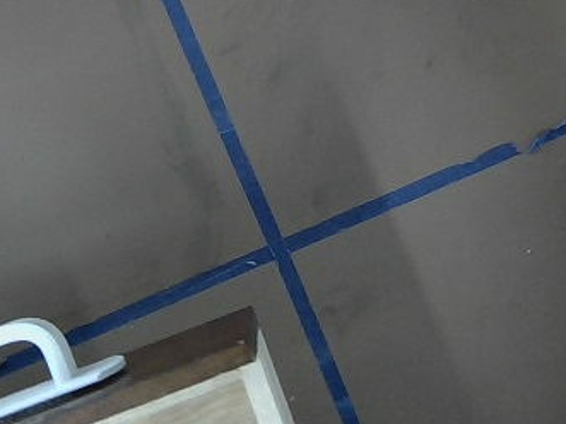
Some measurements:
<question>Distance from camera to the spot at pixel (96, 303): does it exceed 65 centimeters?</question>
<answer>no</answer>
<question>Distance from camera to the spot at pixel (518, 317): does it exceed 100 centimeters?</question>
<answer>no</answer>
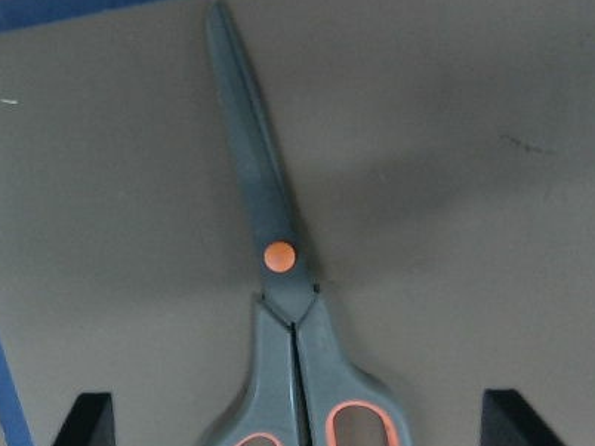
<question>Distance from camera to the spot at pixel (74, 277): does it exceed 16 centimeters?</question>
<answer>yes</answer>
<question>Distance from camera to the spot at pixel (354, 338): does it exceed 50 centimeters?</question>
<answer>no</answer>
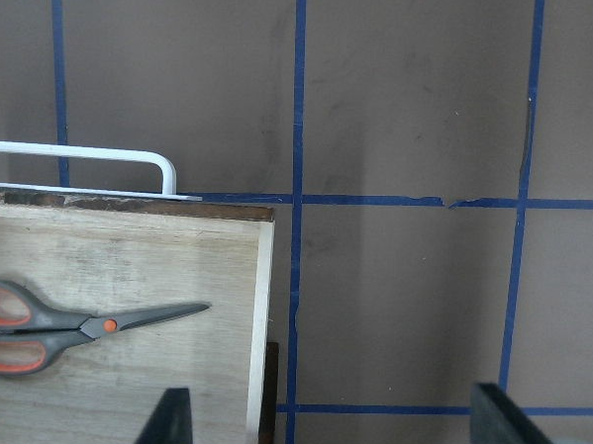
<question>Distance from camera to the spot at pixel (467, 136): does it exceed 100 centimeters?</question>
<answer>no</answer>
<question>Distance from camera to the spot at pixel (457, 382): does it exceed 40 centimeters?</question>
<answer>yes</answer>
